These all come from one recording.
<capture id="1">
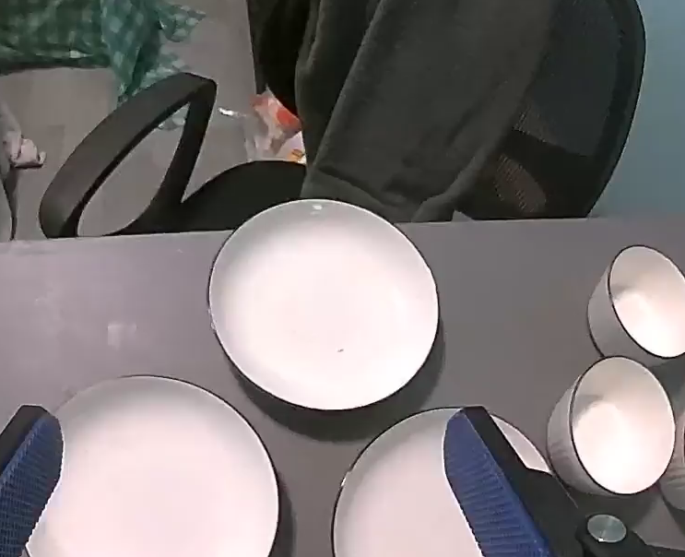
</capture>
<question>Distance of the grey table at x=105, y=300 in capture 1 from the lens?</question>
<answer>approximately 39.6 centimetres</answer>
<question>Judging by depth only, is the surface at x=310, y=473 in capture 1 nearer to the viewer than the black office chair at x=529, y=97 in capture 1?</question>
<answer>yes</answer>
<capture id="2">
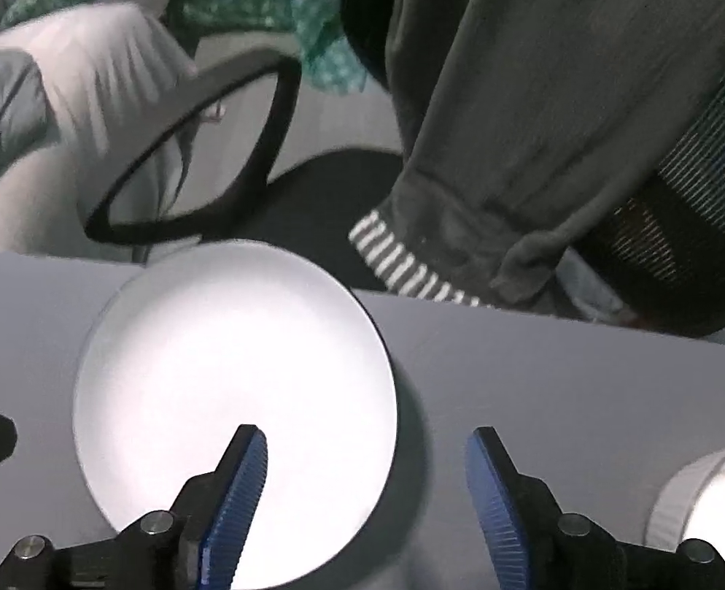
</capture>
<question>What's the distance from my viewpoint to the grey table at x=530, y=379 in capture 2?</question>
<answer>approximately 23.0 centimetres</answer>
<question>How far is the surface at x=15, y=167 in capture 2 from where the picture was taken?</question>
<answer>approximately 59.6 centimetres</answer>
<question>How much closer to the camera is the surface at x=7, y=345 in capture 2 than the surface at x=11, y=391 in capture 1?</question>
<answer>9.2 centimetres</answer>
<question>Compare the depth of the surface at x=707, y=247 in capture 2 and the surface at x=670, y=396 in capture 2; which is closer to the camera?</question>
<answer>the surface at x=670, y=396 in capture 2</answer>
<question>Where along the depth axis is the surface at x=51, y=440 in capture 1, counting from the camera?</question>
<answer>approximately 9.9 centimetres</answer>
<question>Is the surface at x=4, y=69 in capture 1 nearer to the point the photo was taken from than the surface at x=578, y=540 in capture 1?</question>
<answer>no</answer>
